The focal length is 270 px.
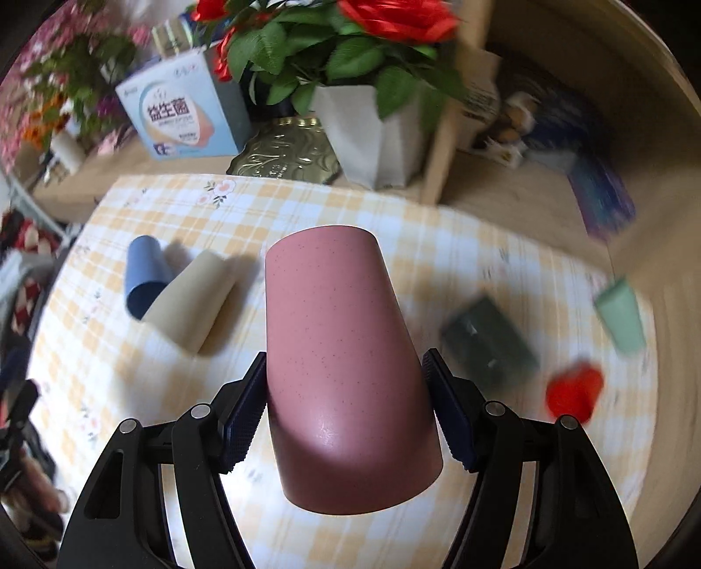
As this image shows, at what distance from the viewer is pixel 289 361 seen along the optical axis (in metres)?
0.094

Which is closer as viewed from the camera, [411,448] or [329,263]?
[411,448]

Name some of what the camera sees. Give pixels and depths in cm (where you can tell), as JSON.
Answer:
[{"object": "dark teal cup", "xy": [491, 342], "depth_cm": 21.4}, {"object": "mint cup", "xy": [622, 315]}, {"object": "pink cup", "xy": [342, 350], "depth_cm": 9.0}]

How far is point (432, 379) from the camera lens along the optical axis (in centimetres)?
10.1

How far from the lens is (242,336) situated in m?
0.284

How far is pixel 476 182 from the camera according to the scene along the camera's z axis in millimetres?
413

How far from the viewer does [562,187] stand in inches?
16.62

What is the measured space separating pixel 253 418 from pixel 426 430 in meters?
0.064

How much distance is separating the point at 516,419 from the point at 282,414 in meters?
0.080

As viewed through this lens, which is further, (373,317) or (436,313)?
(436,313)

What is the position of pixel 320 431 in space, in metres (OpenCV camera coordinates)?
(-0.008, 0.045, 0.079)

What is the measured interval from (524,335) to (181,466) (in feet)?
1.132

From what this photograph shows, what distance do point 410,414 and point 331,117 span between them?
31.9 cm

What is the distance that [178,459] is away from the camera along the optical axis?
5.2 centimetres

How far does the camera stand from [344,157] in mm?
354

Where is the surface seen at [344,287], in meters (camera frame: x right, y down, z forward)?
(-0.001, -0.001, 0.101)

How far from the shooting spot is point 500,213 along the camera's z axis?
38.3cm

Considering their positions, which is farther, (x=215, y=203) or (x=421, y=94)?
(x=215, y=203)
